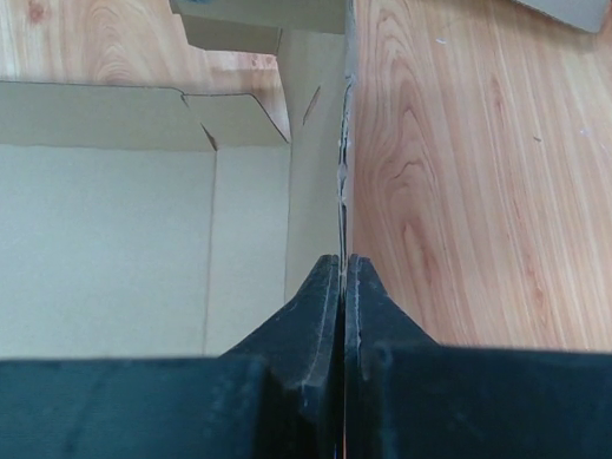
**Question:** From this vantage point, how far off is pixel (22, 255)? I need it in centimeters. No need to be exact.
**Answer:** Around 38 cm.

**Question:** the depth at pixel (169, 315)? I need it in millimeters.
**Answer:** I'd say 371 mm.

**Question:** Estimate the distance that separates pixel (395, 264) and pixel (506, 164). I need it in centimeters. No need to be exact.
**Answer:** Estimated: 11 cm.

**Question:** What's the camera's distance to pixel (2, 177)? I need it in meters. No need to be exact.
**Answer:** About 0.38 m from the camera.

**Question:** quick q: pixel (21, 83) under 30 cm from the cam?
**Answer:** No.

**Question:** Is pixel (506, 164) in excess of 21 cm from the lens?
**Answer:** Yes.

